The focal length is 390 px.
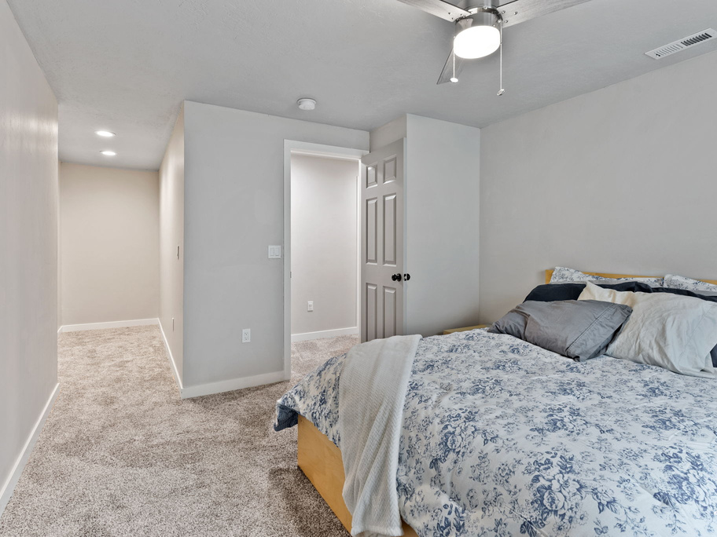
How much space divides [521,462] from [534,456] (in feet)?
0.12

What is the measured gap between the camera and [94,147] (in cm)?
424

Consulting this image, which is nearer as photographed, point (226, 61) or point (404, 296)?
point (226, 61)

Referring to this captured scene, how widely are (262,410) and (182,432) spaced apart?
0.54 meters

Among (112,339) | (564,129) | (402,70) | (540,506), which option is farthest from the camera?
(112,339)

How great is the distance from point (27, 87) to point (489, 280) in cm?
365

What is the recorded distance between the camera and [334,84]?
8.87ft

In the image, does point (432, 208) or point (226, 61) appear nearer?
point (226, 61)

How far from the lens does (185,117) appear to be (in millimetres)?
2952

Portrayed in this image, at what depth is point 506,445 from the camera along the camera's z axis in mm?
1077

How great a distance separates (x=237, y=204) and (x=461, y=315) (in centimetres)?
226

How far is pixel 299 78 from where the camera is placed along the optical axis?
8.57 feet

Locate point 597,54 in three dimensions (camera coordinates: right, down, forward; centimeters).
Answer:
(140, -126, 235)

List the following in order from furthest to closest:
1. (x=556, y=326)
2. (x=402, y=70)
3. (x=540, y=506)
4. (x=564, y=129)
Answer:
(x=564, y=129) > (x=402, y=70) > (x=556, y=326) > (x=540, y=506)

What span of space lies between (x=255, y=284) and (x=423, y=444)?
2.34 metres

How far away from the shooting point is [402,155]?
3.23 m

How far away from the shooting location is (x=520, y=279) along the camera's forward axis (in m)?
3.43

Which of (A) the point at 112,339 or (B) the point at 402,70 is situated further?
(A) the point at 112,339

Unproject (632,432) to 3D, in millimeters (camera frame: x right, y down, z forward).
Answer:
(770, 464, 1127)

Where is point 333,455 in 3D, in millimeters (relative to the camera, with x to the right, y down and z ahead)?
(-108, 800, 1665)

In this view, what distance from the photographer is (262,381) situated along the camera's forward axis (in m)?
3.32

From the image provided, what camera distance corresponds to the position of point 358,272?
520 cm

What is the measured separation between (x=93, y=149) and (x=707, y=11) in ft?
17.3
